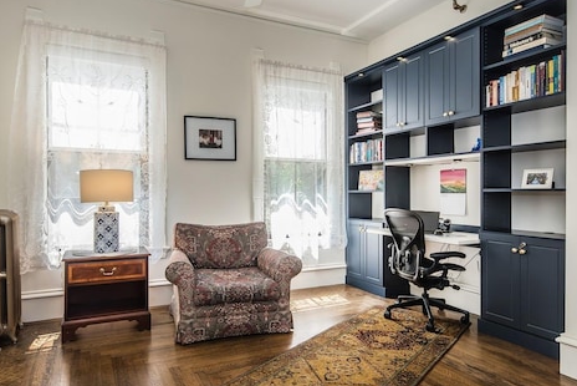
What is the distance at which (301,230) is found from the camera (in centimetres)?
457

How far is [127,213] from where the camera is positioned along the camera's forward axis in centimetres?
373

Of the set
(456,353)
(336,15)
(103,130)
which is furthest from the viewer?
(336,15)

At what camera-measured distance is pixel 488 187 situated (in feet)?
11.1

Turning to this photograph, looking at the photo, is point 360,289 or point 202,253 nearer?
point 202,253

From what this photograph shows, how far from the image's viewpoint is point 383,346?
119 inches

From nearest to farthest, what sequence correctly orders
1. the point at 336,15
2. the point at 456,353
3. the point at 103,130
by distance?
the point at 456,353 < the point at 103,130 < the point at 336,15

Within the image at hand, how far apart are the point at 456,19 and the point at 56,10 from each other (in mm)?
3690

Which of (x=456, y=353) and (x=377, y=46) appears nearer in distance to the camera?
(x=456, y=353)

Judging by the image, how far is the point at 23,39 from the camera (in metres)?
3.30

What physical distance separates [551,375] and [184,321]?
2.39 meters

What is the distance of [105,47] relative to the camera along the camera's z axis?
3602mm

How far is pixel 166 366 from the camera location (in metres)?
2.64

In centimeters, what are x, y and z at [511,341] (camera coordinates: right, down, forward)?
(163, 109, 314)

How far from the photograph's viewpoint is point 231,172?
4258mm

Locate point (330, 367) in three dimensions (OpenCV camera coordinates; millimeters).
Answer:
(258, 1095, 2640)

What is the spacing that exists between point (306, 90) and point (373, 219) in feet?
5.41

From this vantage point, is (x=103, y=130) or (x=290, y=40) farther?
(x=290, y=40)

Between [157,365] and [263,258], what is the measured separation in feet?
4.19

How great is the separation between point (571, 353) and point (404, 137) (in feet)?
8.24

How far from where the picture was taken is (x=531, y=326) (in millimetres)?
3009

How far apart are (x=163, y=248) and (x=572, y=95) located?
11.1ft

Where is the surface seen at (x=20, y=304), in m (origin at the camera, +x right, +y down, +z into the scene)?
(-2.11, 0.88, 3.19)
